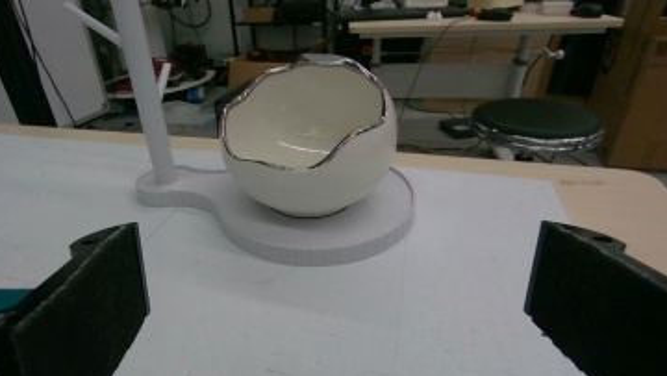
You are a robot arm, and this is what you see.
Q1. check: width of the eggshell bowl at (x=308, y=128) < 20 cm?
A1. yes

